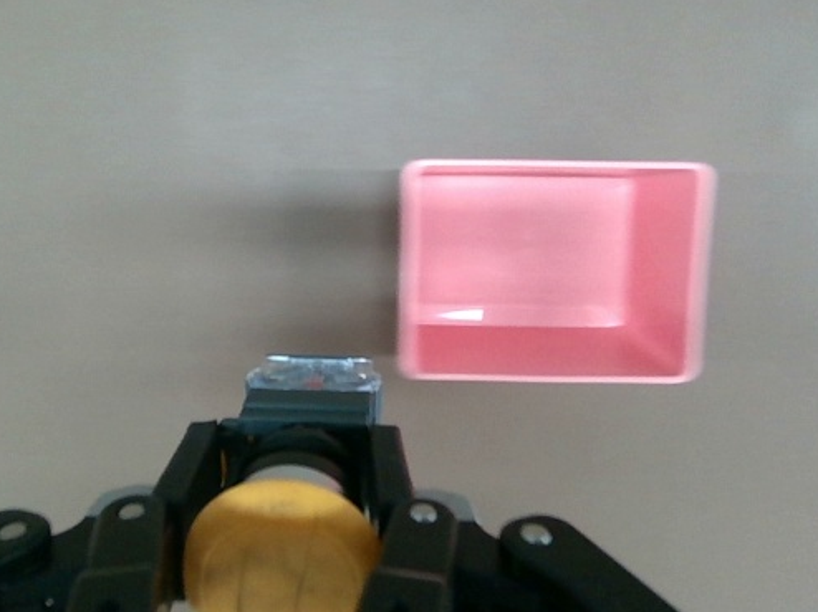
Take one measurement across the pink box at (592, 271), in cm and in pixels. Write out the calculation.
Physical size ≈ 15.5 cm
Edge pixels: (401, 269), (706, 273)
Size in the image = sqrt((706 - 401)^2 + (273 - 269)^2) = 305 px
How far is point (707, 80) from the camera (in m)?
0.36
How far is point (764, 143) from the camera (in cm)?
36.8
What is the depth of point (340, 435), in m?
0.15
